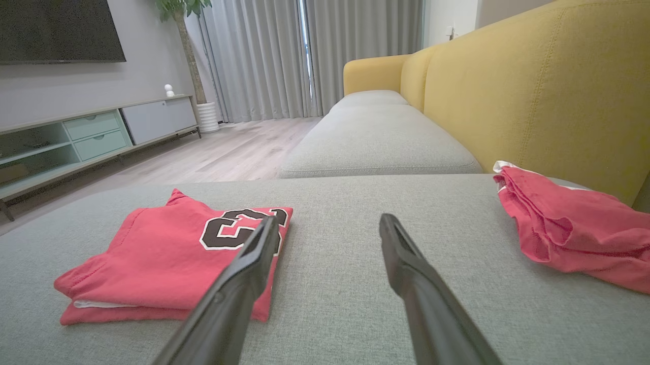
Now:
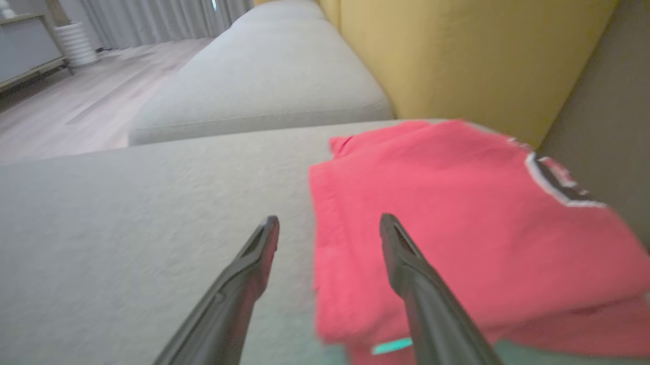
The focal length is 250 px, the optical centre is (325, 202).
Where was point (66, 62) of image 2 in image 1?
[197, 128]
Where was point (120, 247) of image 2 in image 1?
[331, 219]
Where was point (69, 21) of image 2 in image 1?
[205, 101]
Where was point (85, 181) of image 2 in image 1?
[286, 190]
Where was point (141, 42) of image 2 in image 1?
[251, 119]
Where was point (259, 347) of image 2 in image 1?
[438, 269]
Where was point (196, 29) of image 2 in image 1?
[294, 111]
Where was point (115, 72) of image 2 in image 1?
[232, 138]
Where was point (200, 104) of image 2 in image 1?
[332, 158]
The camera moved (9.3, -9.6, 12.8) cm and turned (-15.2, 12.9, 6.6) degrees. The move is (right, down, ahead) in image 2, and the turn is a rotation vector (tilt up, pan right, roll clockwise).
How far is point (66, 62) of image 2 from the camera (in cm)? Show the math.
Match in image 1: (197, 128)
Lens distortion: too large to triangulate
Depth by eye ≈ 211.9 cm
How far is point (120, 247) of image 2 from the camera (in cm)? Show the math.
Match in image 1: (331, 219)
Lens distortion: small
Without the rotation = (331, 219) rotated by (15.2, -12.9, -6.6) degrees = (271, 154)
Shift in x = 271 − 120 = 151 px
Pixels from centre = 271 − 325 = -54 px
Depth = (focal length × move right − pixels from centre × move ahead) ÷ shift = (250 × 9.3 − (-54) × 12.8) ÷ 151 = (2325 − (-691.2)) ÷ 151 = 3016.2 ÷ 151 = 20.0 cm
